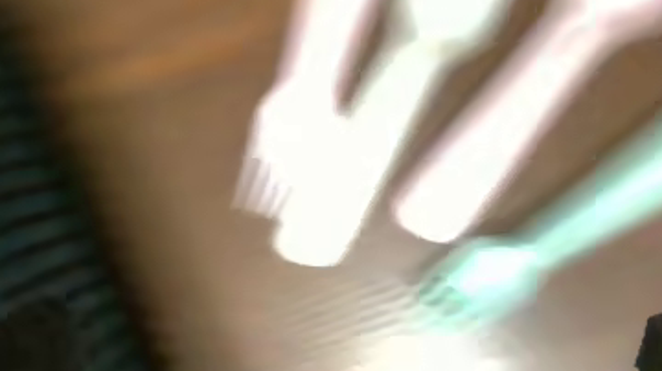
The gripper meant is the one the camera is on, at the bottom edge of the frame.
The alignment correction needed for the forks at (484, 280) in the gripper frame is 5.2 centimeters to the right and 8.5 centimeters down.
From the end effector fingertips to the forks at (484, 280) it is 16.2 centimeters.
